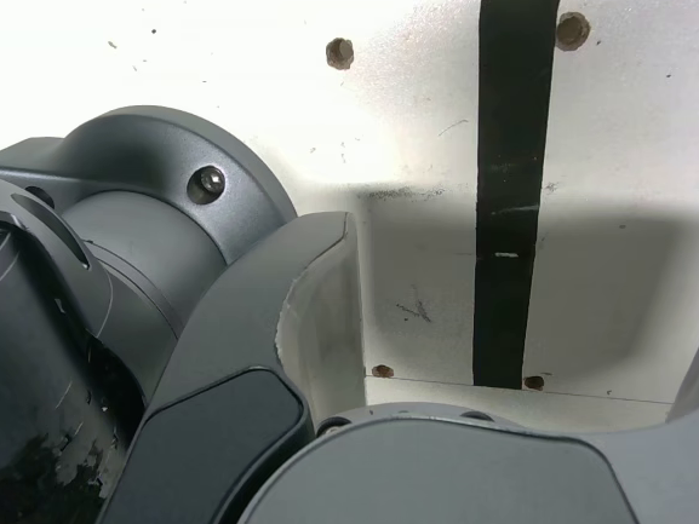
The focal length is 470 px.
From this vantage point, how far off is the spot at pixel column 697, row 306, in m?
0.16 m.
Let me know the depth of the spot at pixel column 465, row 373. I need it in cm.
20 cm.
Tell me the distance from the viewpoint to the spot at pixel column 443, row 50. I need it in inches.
5 in.
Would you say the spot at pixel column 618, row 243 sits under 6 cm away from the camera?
Nope.
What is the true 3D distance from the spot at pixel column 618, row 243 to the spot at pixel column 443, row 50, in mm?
85 mm.
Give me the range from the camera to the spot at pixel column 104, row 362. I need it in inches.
5 in.
